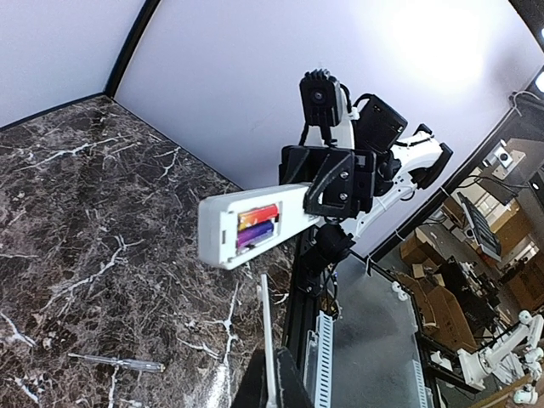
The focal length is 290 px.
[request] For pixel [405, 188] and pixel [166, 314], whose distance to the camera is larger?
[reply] pixel [405, 188]
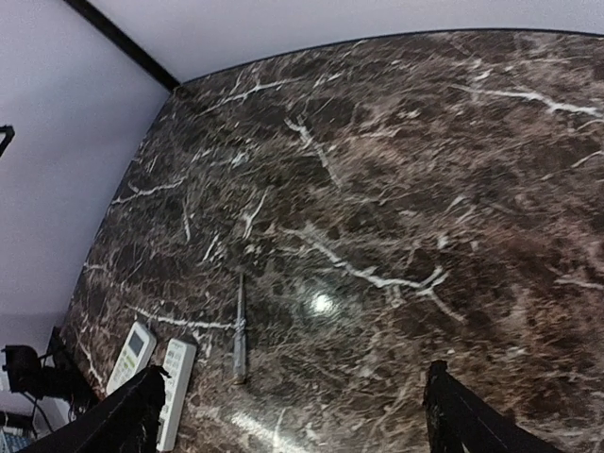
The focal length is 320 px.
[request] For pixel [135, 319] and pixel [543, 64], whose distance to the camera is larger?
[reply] pixel [135, 319]
